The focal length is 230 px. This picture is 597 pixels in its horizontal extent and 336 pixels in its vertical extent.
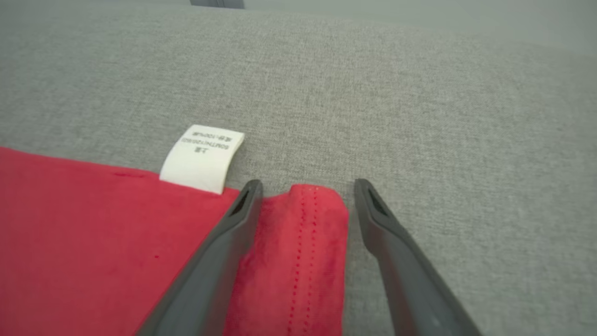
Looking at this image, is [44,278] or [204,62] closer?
[44,278]

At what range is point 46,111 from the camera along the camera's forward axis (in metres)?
0.118

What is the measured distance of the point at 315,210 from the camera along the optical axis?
0.298 feet

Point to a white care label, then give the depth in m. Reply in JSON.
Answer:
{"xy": [202, 159], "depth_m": 0.097}

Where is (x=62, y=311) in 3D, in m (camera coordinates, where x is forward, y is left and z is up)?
(0.076, 0.083, -0.051)

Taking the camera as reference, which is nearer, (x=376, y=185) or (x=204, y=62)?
(x=376, y=185)

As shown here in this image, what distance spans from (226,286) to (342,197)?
0.190 ft

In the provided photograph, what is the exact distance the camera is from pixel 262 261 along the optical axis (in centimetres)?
8.4

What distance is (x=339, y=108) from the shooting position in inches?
5.02

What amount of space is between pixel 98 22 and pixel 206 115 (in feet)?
0.451

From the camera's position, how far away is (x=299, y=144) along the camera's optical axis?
11.5cm

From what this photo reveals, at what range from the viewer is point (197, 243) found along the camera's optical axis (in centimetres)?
8.9

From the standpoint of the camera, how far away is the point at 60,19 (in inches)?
6.57

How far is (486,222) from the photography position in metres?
0.100

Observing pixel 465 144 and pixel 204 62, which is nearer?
pixel 465 144

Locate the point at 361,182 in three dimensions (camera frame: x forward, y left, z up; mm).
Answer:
(100, -27, -7)

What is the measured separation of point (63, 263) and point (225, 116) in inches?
3.52

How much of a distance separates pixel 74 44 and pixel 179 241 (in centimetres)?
16.5

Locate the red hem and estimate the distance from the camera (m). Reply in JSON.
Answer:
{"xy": [302, 242], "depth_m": 0.086}
